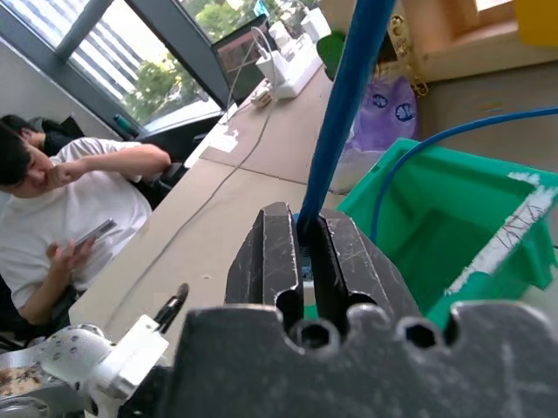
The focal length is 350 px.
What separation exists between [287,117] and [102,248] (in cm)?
68.8

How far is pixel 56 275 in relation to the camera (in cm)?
97.2

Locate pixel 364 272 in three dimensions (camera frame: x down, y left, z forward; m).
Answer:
(0.013, -0.019, 0.070)

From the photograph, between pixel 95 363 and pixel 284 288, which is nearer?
pixel 284 288

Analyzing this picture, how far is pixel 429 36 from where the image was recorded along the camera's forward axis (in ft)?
1.212

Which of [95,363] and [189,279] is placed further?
[189,279]

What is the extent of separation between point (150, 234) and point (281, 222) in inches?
28.42

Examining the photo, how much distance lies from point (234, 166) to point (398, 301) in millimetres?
651

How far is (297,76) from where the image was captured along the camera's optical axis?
0.691 metres

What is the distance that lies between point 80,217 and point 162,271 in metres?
0.562

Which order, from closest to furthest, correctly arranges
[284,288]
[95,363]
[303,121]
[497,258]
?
[284,288] → [497,258] → [95,363] → [303,121]

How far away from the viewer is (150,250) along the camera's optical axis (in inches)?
27.21

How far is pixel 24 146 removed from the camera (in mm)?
924

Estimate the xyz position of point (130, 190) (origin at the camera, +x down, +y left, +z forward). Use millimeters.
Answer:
(-59, 456, 1100)

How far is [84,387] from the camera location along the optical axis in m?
0.271

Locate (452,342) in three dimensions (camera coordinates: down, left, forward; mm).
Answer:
(22, -29, 54)

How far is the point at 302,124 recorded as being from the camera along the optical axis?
0.627m

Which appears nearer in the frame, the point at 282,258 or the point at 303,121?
the point at 282,258

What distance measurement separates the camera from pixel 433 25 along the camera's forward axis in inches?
14.39

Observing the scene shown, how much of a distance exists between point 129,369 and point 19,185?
89.2 cm

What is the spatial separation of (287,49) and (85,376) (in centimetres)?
68.9

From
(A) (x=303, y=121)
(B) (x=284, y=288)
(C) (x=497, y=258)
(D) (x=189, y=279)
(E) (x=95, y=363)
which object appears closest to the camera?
(B) (x=284, y=288)

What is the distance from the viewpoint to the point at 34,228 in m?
0.987
